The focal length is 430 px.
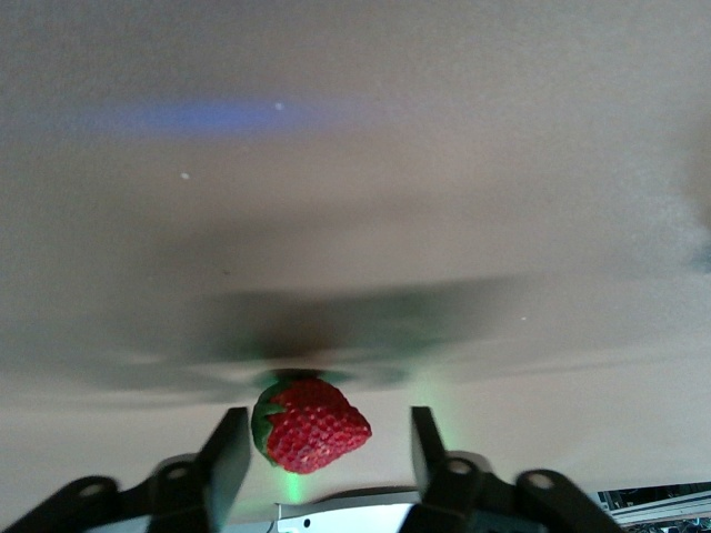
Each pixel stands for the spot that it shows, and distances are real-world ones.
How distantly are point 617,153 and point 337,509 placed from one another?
392 millimetres

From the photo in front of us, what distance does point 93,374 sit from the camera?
14.1 cm

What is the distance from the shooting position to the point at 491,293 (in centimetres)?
11.6

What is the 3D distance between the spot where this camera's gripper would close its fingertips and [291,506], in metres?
0.314

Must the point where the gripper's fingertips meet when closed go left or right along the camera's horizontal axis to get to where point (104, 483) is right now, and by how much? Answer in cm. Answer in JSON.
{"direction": "left", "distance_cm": 5.3}

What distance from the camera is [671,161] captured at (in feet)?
0.263

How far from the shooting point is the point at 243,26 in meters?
0.055

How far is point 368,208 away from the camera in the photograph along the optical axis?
85mm

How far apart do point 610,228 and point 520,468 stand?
33.9 cm

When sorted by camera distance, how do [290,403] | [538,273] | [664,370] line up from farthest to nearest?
[664,370]
[290,403]
[538,273]

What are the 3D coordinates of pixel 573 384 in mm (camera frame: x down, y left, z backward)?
(52, -95, -189)

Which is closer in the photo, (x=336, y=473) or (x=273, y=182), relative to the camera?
(x=273, y=182)

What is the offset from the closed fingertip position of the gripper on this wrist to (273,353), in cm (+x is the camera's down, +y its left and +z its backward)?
(-3.2, 1.6, 2.6)

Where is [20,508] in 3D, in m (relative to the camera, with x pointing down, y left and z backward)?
(0.178, 0.251, -0.318)

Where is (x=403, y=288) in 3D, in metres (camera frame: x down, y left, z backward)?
(0.005, -0.012, -0.110)

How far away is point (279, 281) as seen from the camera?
0.339 feet

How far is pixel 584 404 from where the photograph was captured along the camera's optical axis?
21.6 centimetres

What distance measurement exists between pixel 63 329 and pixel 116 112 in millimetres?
78

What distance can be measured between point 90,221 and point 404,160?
6.1cm

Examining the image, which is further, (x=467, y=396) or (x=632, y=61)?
(x=467, y=396)

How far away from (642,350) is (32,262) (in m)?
0.192

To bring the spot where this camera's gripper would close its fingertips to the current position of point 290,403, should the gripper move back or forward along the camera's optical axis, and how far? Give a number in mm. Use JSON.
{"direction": "back", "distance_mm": 25}

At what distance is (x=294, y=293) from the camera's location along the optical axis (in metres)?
0.108

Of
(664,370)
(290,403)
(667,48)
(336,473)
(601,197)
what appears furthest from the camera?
(336,473)

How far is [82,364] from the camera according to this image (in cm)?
13.4

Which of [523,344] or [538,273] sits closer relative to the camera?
[538,273]

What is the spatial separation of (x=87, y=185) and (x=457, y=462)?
0.106 meters
